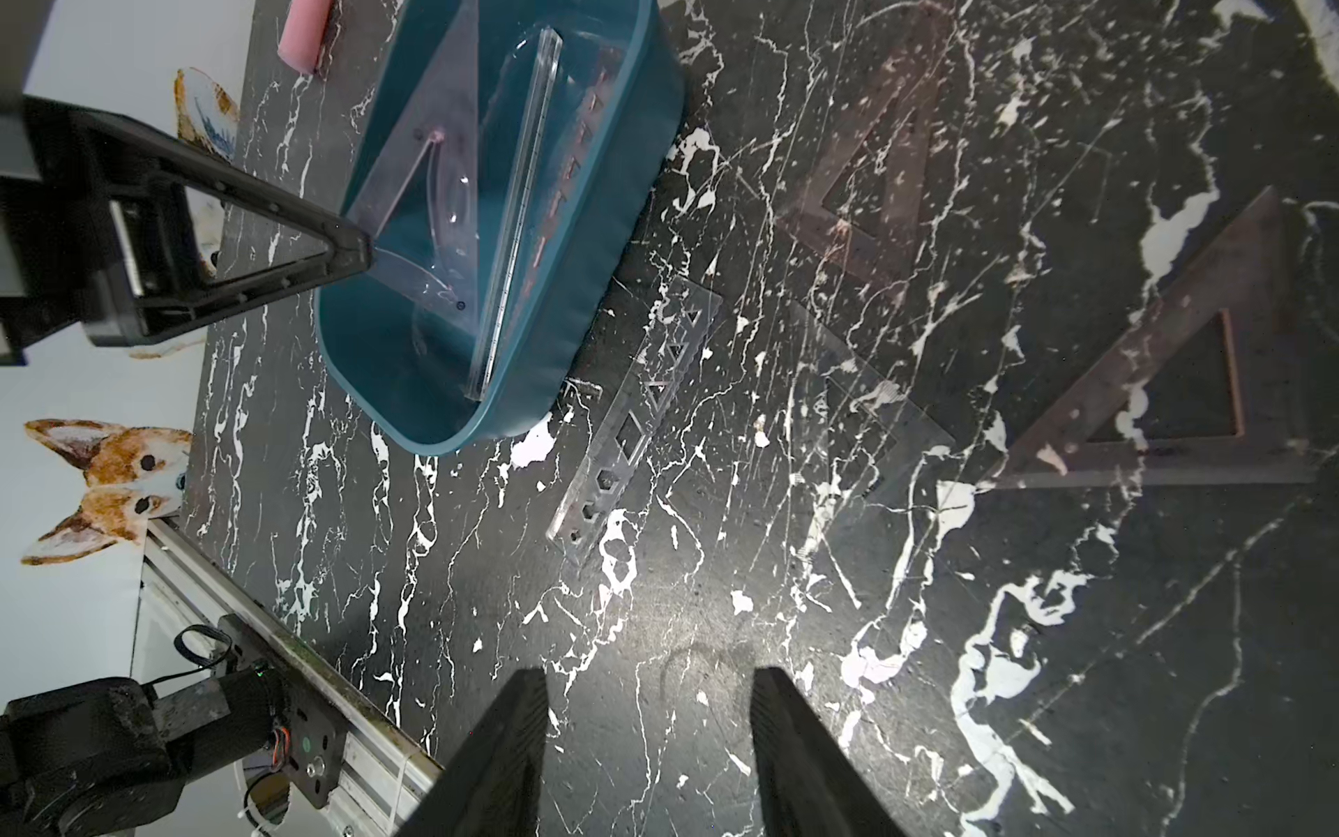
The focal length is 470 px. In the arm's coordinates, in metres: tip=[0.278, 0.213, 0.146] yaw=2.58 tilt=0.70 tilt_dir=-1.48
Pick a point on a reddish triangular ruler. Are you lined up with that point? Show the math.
Reddish triangular ruler: at (1197, 298)
Spot straight below the gripper: (799, 563)
Error right in the image: about 0.133 m
Error up in the image: about 0.095 m
Image right, in the arm's axes = (cos(yaw), sin(yaw)) = (cos(2.58), sin(2.58)) = (-0.846, 0.533)
Image up, in the arm's axes = (-sin(yaw), cos(yaw)) = (-0.533, -0.846)
Move = error right * image right + error up * image up = 0.133 * (-0.846, 0.533) + 0.095 * (-0.533, -0.846) = (-0.163, -0.009) m
Goal = tip + move = (0.278, 0.213) + (-0.163, -0.009) = (0.115, 0.204) m
Distance to move = sqrt((-0.163)^2 + (-0.009)^2) = 0.163 m
Lined up (within 0.02 m)? 0.163 >= 0.02, so no
